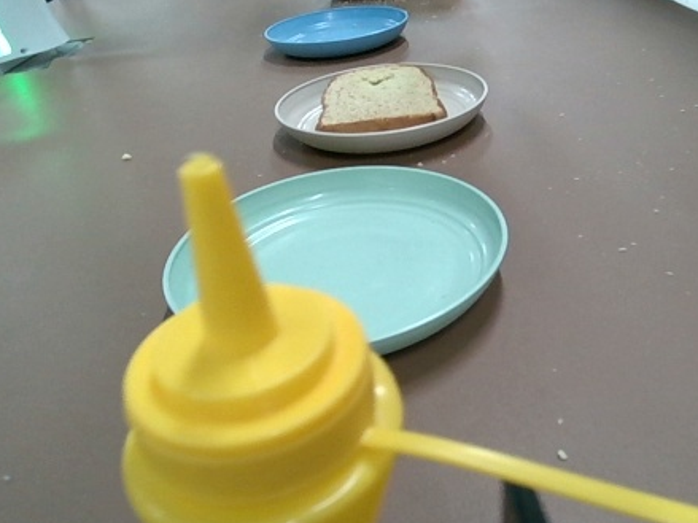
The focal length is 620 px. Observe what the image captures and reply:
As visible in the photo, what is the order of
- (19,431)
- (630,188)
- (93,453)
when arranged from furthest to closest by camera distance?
(630,188) → (19,431) → (93,453)

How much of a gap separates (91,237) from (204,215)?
42.3 cm

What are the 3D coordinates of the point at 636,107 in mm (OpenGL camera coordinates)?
(265, 143, -545)

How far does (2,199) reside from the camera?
55.1 cm

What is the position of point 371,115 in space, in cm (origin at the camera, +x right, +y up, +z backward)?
(2.1, 12.9, -55.0)

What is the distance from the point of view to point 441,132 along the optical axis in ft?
1.69

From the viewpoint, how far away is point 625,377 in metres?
0.27

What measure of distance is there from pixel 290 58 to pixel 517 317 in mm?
623

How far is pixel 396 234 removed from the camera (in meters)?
0.40

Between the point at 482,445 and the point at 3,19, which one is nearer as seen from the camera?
the point at 482,445

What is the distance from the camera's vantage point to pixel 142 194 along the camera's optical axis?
524 mm

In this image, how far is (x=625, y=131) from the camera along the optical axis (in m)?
0.50

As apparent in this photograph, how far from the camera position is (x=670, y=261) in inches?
13.41

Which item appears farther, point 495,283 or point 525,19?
point 525,19

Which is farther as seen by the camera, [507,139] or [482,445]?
[507,139]

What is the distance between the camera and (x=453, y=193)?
0.40 metres

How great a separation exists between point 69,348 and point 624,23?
776mm

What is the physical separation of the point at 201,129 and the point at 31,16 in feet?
1.78

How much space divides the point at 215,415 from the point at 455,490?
0.18m

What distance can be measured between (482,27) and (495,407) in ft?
2.35

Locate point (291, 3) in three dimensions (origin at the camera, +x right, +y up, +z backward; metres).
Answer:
(-0.102, 0.473, -1.158)

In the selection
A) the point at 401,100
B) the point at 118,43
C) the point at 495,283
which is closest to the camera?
the point at 495,283

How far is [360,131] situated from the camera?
0.55 meters
